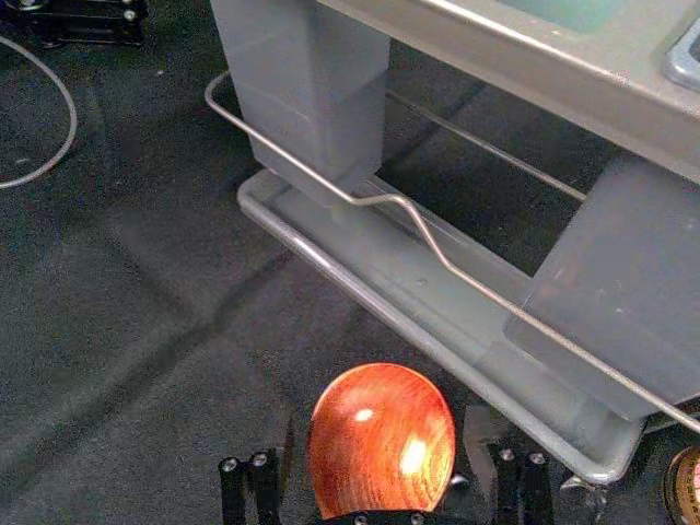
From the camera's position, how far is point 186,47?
348 mm

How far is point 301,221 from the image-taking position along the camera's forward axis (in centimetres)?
24.9

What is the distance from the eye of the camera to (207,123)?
30.3cm

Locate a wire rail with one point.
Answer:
(416, 219)

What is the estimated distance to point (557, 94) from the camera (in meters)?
0.086

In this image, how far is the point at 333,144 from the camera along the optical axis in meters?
0.179

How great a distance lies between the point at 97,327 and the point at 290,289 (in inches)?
4.11

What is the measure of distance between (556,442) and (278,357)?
13.2 cm

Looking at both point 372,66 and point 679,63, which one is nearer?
point 679,63

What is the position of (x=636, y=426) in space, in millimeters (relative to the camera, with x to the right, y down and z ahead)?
(120, 68, 179)

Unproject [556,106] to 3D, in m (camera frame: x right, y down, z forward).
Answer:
(0.042, -0.032, 0.088)

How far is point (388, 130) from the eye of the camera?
0.306 m

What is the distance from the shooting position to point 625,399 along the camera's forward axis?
150 mm

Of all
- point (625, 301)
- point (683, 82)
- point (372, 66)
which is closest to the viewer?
point (683, 82)

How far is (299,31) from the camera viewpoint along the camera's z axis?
0.139m

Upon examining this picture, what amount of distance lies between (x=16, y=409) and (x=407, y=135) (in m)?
0.276

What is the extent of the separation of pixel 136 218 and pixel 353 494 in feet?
0.655

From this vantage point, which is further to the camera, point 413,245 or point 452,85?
point 452,85
